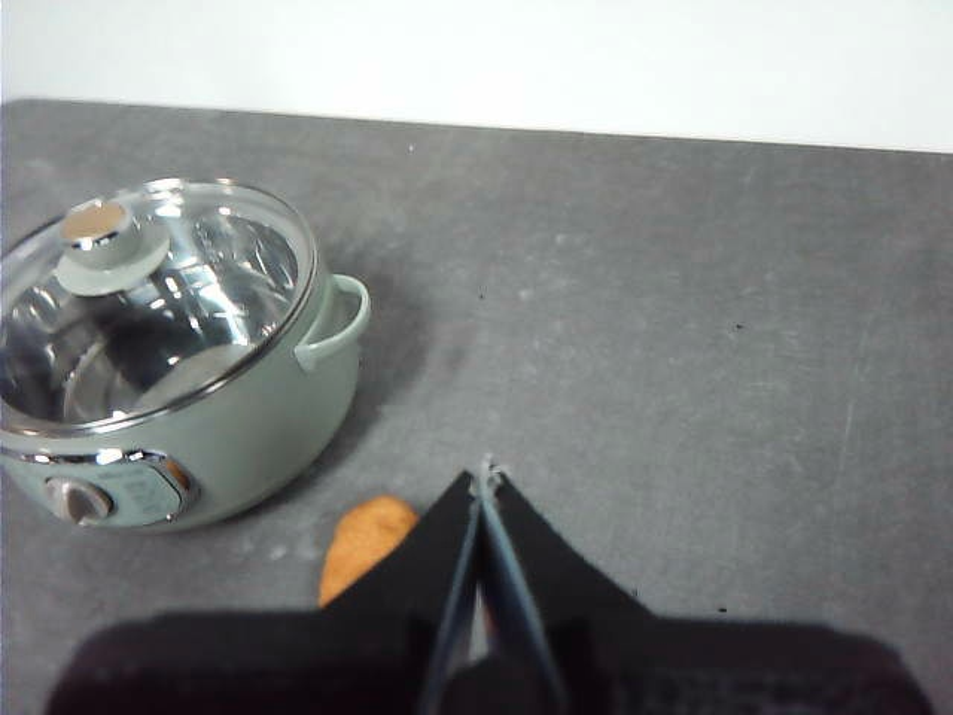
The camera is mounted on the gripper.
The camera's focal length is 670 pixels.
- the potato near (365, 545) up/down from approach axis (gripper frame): down by 179 mm
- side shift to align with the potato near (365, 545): left by 73 mm
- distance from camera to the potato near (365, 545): 401 mm
